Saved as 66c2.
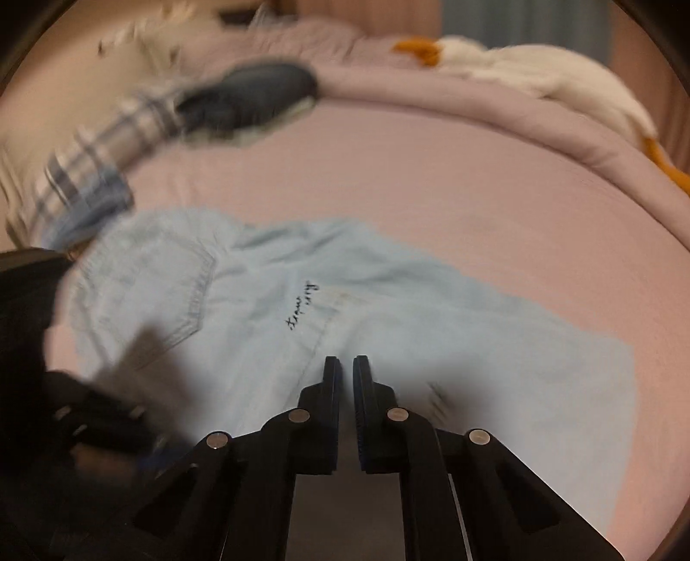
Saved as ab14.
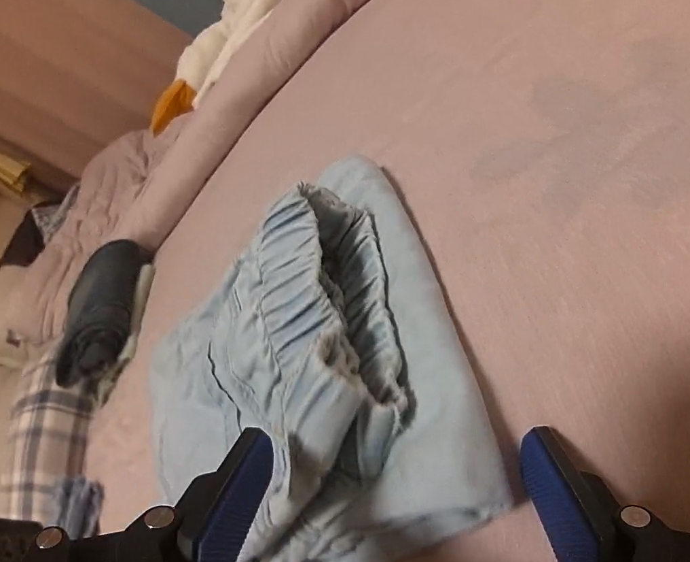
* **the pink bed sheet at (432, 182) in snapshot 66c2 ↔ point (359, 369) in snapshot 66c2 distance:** 22.1 cm
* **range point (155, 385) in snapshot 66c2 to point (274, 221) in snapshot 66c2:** 17.6 cm
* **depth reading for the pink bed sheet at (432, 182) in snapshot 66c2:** 24.8 cm
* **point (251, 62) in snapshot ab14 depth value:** 50.3 cm
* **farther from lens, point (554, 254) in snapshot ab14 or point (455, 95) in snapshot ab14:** point (455, 95) in snapshot ab14
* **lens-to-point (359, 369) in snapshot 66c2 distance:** 10.9 cm
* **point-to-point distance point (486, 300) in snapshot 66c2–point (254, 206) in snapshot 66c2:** 23.6 cm
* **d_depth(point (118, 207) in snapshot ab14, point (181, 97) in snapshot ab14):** 28.4 cm
